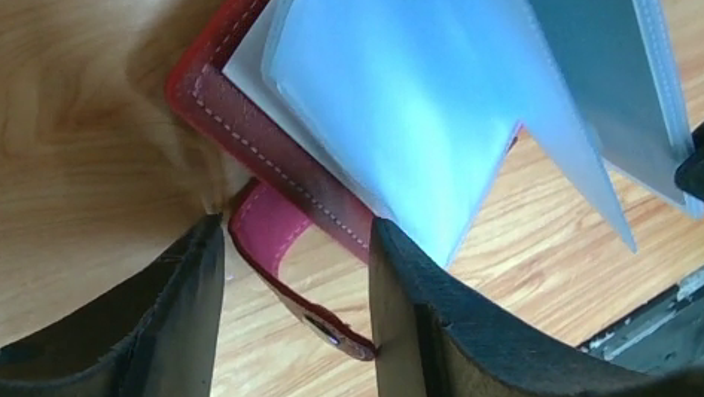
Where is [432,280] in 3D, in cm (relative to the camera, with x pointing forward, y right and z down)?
(10.6, 1.3, 1.3)

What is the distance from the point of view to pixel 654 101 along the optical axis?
11.9cm

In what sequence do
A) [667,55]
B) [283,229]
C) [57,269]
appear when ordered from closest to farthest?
[667,55], [57,269], [283,229]

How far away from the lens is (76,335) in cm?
7.8

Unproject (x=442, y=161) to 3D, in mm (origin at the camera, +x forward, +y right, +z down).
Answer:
(150, 21, -9)

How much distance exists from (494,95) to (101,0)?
0.090 m

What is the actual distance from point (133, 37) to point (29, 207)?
0.039 m

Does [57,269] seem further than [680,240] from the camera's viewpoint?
No

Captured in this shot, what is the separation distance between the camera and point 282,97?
12.4 cm

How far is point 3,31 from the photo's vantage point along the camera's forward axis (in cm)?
10.5

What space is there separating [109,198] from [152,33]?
36mm

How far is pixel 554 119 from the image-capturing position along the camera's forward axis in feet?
0.468

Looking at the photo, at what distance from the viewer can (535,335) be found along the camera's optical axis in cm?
8.8

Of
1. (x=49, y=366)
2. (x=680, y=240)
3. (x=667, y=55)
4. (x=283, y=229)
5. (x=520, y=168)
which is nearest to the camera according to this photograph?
(x=49, y=366)

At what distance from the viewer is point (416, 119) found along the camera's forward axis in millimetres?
143

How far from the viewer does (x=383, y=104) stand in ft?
0.448

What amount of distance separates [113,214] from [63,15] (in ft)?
0.144

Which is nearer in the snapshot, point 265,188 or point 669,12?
point 265,188

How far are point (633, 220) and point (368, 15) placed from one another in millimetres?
186

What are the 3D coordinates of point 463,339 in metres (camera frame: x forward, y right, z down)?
(0.082, 0.014, 0.017)

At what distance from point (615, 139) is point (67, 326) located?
0.112 metres

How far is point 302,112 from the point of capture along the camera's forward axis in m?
0.127

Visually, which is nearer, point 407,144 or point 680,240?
point 407,144
